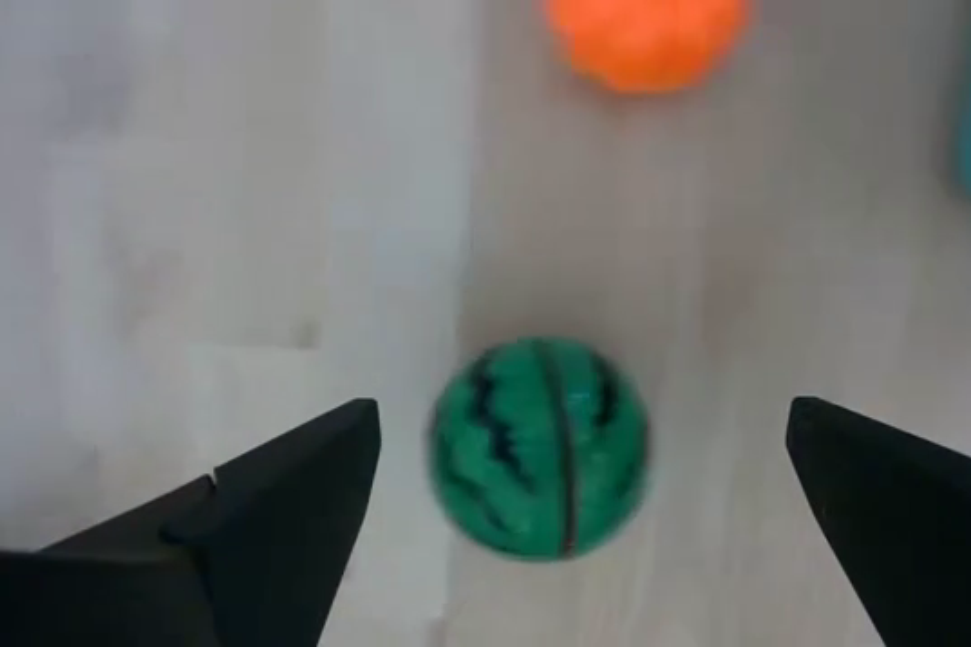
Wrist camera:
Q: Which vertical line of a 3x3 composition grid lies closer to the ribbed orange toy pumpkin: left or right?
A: Right
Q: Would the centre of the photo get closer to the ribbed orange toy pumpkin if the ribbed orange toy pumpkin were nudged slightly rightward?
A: No
